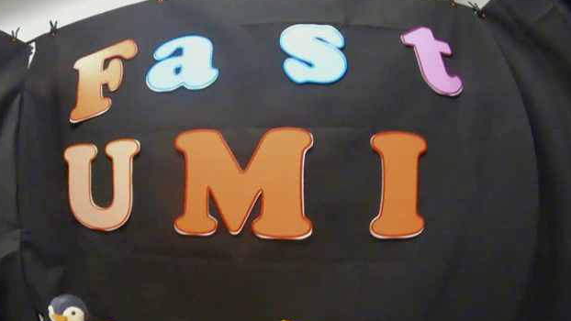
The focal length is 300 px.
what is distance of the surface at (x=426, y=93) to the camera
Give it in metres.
Approx. 0.816 m.

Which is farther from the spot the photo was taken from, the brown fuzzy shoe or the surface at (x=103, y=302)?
Not in view.

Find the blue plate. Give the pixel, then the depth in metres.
Not visible.

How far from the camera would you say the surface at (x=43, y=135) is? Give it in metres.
Approx. 0.865 m.

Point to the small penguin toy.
(x=67, y=317)

